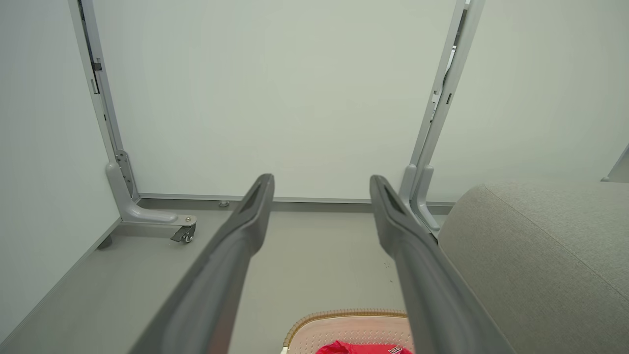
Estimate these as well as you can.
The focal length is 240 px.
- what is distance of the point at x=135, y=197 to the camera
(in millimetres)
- ~867 millimetres
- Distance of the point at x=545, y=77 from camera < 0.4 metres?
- no
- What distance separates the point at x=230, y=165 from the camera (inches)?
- ~33.9 inches
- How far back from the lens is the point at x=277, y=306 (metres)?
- ~0.649 metres
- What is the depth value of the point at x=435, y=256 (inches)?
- ~2.9 inches
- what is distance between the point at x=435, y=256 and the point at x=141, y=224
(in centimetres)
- ~94.4 centimetres
